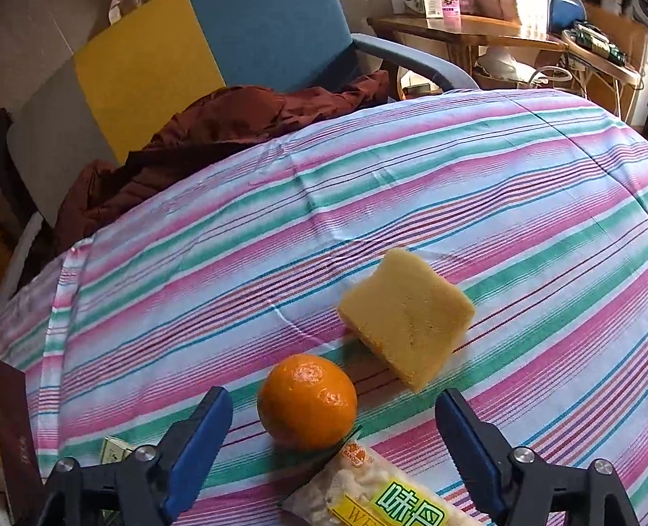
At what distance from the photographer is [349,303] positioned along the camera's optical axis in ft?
0.54

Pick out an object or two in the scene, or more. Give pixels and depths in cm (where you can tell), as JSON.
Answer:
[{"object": "wooden side table", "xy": [473, 29]}, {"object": "orange", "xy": [308, 402], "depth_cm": 12.4}, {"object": "snack packet", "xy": [398, 511], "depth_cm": 10.0}, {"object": "brown jacket", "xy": [233, 121], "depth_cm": 43.4}, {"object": "sponge", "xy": [406, 317], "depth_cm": 14.9}]

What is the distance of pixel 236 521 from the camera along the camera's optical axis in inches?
4.88

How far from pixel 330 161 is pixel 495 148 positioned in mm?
176

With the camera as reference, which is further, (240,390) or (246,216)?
(246,216)

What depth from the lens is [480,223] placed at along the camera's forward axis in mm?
218

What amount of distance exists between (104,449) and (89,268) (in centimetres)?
25.7

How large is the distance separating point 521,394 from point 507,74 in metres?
0.95

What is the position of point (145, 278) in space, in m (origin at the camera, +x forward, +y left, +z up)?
(0.266, 0.175, -0.009)

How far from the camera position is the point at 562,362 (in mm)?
140

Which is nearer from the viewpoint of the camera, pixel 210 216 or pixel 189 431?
pixel 189 431

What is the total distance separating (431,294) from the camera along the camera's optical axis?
6.01 inches

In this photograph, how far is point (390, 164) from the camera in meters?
0.28

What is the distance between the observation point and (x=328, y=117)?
43.8 cm

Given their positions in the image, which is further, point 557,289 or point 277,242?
point 277,242

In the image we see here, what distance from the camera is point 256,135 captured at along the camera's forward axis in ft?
1.43

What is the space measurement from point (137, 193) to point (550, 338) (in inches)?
21.53

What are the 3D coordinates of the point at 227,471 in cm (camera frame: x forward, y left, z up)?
(14.6, 5.9, -12.1)
